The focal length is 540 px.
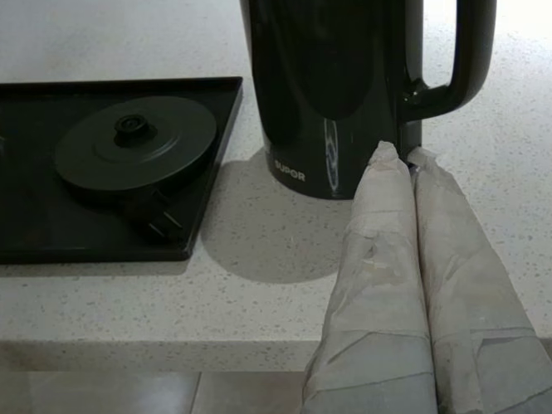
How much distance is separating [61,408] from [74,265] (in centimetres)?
104.1

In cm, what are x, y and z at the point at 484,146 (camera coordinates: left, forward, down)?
(-18.4, 45.0, -5.3)

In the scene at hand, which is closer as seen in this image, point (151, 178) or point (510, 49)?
point (151, 178)

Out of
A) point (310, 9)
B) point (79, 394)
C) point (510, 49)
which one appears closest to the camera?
point (310, 9)

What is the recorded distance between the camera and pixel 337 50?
0.344 meters

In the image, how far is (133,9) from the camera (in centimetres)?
72.3

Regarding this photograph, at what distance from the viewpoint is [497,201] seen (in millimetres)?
399

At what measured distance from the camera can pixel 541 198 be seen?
394 millimetres

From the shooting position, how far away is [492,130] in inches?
18.26

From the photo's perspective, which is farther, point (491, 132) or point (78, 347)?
point (491, 132)

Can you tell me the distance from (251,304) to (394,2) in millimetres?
217

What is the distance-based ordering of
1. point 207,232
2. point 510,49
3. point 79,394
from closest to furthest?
point 207,232
point 510,49
point 79,394

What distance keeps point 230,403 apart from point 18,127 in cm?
87.0

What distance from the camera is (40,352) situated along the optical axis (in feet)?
1.250

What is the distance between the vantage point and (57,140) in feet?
1.769

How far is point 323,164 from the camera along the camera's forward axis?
16.04 inches

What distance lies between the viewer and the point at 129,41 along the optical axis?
2.176ft

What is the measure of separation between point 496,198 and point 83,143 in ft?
1.157

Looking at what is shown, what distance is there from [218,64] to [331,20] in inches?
11.83

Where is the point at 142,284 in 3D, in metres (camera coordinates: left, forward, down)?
(0.091, 0.395, 0.056)

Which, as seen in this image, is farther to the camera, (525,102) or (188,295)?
(525,102)

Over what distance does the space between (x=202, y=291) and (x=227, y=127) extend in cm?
17.7

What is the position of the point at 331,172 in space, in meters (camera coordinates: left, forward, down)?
(-0.044, 0.410, -0.026)
